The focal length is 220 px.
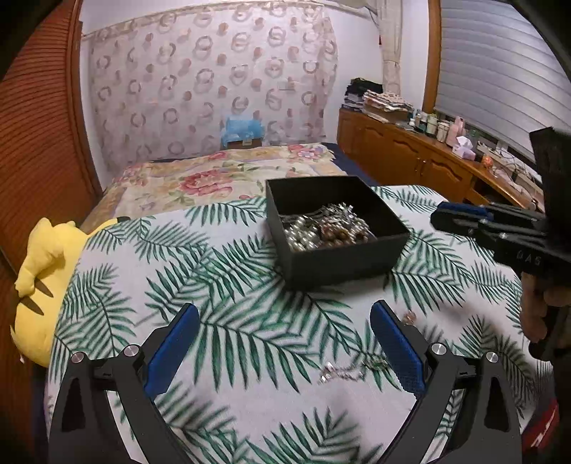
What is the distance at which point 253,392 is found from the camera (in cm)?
14.0

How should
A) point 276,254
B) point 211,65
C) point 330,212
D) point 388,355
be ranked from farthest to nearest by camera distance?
point 211,65 > point 330,212 > point 276,254 > point 388,355

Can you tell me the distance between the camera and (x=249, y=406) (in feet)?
0.427

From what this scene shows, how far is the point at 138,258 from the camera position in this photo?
233 millimetres

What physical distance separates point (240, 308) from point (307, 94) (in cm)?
211.0

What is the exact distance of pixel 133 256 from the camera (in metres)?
0.234

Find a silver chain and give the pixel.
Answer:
(343,371)

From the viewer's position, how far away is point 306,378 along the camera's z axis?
0.150 metres

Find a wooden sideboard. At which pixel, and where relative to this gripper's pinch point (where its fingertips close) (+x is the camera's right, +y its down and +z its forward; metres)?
(410, 157), offset (0.878, -0.630, 1.137)

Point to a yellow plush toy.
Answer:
[43,286]

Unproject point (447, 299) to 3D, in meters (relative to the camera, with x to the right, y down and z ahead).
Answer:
(0.193, 0.067, 0.202)

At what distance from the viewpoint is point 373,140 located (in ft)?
5.257

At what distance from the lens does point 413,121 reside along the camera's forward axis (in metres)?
1.376

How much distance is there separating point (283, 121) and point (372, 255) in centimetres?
201.3

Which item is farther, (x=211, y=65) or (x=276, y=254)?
(x=211, y=65)

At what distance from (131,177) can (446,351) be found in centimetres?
139.1

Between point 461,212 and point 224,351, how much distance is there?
0.227 meters

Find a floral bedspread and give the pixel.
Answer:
(221, 178)

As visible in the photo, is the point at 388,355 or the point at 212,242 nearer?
the point at 388,355

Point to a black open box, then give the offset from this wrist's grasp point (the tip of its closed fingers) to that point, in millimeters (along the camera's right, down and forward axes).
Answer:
[343,257], offset (51, -22, 58)

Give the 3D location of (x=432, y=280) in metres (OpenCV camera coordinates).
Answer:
(0.181, 0.046, 0.223)

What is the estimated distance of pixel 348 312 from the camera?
7.71 inches
